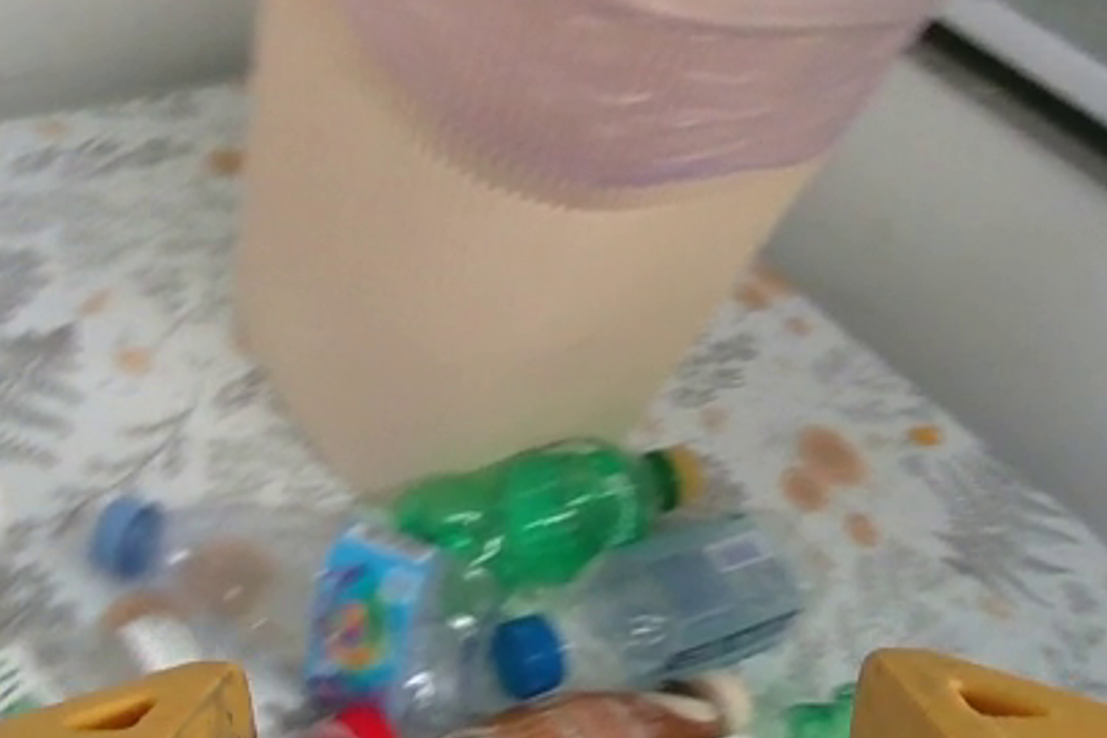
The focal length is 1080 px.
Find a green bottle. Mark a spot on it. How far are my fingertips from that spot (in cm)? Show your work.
Where the fingertips would meet: at (554, 710), depth ≈ 9.3 cm
Green bottle: at (534, 515), depth ≈ 47.4 cm
Forward = object depth − fingertip depth = 47.4 − 9.3 = 38.1 cm
Right of the fingertips ≈ -0.1 cm
Down from the fingertips ≈ 5.6 cm
Total distance = √(forward² + right² + down²) = √(38.1² + (-0.1)² + 5.6²) = 38.5 cm
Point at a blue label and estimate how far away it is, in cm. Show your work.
Position in the image: (370, 589)
Edges: (331, 705), (391, 535)
Apparent span = √((391 − 331)² + (705 − 535)²) = 180 px
True span ≈ 6.9 cm
Distance = focal length × true span ÷ apparent span = 1080 × 6.9 ÷ 180 = 41.4 cm
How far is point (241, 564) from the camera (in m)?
0.466
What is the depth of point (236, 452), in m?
0.509
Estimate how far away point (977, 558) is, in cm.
62.6
